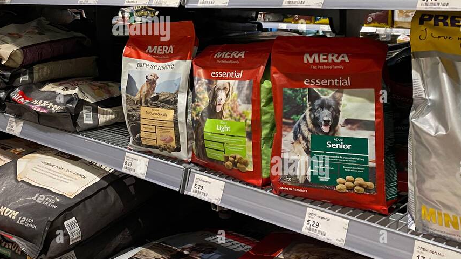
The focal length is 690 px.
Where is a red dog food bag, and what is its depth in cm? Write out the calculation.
Location: (332, 122)
Opposite edges: (316, 38), (349, 205)
Apparent span = √((349 - 316)² + (205 - 38)²) = 170 px
True span ≈ 24.7 cm
Depth = focal length · true span / apparent span = 690 · 24.7 / 170 = 100.3 cm
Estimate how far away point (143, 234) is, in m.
1.35
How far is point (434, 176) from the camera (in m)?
0.89
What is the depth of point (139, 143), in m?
1.26
